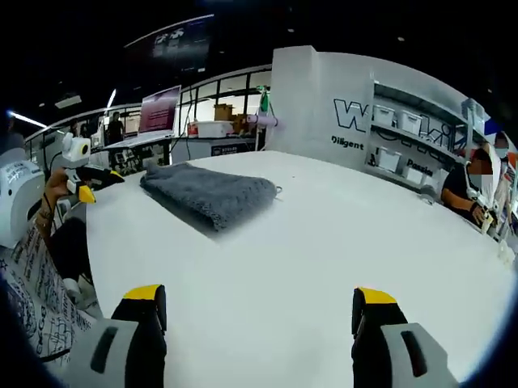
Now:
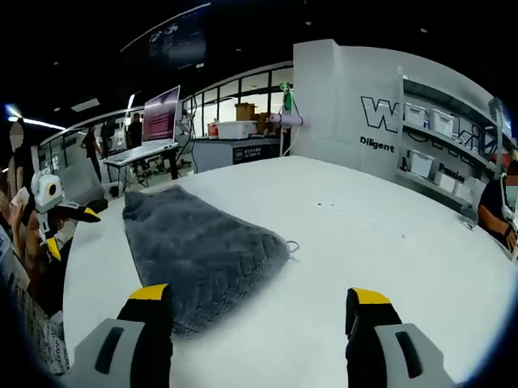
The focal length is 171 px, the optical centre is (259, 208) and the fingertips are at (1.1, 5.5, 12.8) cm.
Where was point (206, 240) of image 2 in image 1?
[223, 184]
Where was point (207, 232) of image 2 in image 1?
[221, 181]
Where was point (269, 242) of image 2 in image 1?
[265, 182]
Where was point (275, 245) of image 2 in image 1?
[269, 184]
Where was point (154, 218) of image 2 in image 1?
[176, 176]
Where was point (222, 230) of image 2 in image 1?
[232, 180]
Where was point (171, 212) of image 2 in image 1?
[190, 173]
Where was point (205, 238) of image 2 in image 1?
[221, 183]
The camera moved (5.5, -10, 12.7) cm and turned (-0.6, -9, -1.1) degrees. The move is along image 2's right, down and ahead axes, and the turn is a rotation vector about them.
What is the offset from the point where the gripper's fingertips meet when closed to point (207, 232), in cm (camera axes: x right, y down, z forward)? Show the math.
In image 1: (221, 181)
Lens distortion: small
With the camera's turn undone = (221, 181) rotated by (0.6, 9, 1.1) degrees = (249, 179)
Disparity in y = 179 - 232 = -53 px
Pixels from centre = 179 - 208 = -29 px
Depth = (focal length × move down - pixels from centre × move ahead) / disparity = (171 × (-10) - (-29) × 12.7) / (-53) = (-1710 - (-368.3)) / (-53) = -1341.7 / (-53) = 25.3 cm
Right of the camera ≈ -8.0 cm
Down from the camera ≈ 3.7 cm
Offset = (right, down, depth) - fingertips = (-8.0, 3.7, 25.3) - (1.1, 5.5, 12.8) = (-9.1, -1.8, 12.5) cm
Between the fingers? no
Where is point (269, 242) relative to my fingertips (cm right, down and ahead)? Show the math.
In image 1: (265, 182)
Lens distortion: small
With the camera's turn undone = (265, 182) rotated by (0.6, 9, 1.1) degrees = (293, 180)
Disparity in y = 180 - 242 = -62 px
Pixels from centre = 180 - 208 = -28 px
Depth = (focal length × move down - pixels from centre × move ahead) / disparity = (171 × (-10) - (-28) × 12.7) / (-62) = (-1710 - (-355.6)) / (-62) = -1354.4 / (-62) = 21.8 cm
Right of the camera = (x - centre x) × depth / focal length = (269 - 259) × 21.8 / 171 = 1.3 cm
Down from the camera = (y - centre y) × depth / focal length = (242 - 208) × 21.8 / 171 = 4.3 cm
Offset = (right, down, depth) - fingertips = (1.3, 4.3, 21.8) - (1.1, 5.5, 12.8) = (0.2, -1.2, 9.0) cm
Between the fingers? no
